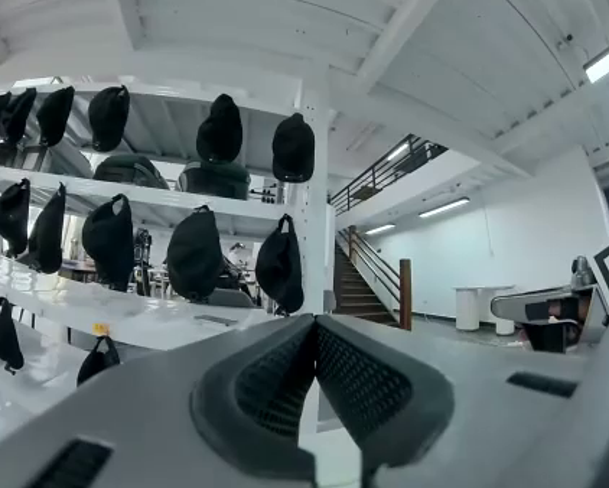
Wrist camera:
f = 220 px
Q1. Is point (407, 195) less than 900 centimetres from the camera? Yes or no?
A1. yes

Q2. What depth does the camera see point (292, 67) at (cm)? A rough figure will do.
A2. 131 centimetres

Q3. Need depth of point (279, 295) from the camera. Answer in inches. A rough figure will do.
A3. 24 inches

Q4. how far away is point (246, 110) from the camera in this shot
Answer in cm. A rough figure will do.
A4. 71 centimetres

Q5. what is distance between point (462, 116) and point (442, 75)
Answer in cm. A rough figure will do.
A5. 66 centimetres

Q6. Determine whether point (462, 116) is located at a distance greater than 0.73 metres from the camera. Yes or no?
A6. yes

